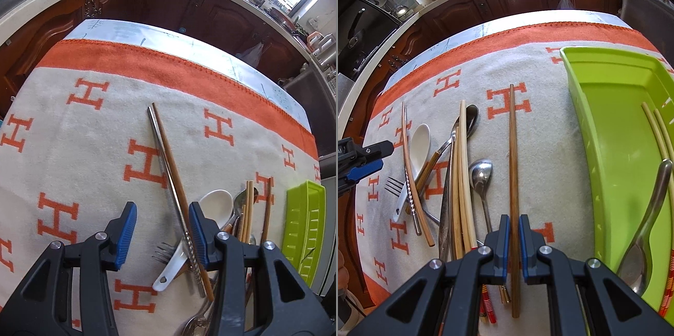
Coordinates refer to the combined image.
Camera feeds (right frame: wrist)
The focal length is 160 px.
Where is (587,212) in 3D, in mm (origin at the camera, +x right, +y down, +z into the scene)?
(66, 36, 112)

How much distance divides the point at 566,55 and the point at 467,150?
136 millimetres

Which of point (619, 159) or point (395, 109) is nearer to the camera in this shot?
point (619, 159)

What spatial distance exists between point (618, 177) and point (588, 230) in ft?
0.170

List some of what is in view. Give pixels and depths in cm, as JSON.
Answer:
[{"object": "orange-bordered cloth", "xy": [538, 160], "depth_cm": 13.5}]

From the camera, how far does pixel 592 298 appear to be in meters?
0.043

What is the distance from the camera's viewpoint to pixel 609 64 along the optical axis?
10.7 centimetres

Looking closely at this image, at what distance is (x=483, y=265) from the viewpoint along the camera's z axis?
7.0 cm

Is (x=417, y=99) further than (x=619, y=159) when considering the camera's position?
Yes

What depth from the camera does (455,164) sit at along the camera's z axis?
14.9 centimetres

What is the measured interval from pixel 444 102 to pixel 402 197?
0.134 metres

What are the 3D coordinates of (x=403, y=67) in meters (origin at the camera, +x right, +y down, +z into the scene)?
(-0.299, -0.296, 0.320)

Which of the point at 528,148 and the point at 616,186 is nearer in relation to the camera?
the point at 616,186

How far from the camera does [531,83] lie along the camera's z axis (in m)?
0.158

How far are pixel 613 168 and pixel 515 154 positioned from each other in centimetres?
8.8

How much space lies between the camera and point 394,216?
6.10 inches

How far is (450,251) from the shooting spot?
135 millimetres

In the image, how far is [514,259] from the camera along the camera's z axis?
11.4 centimetres
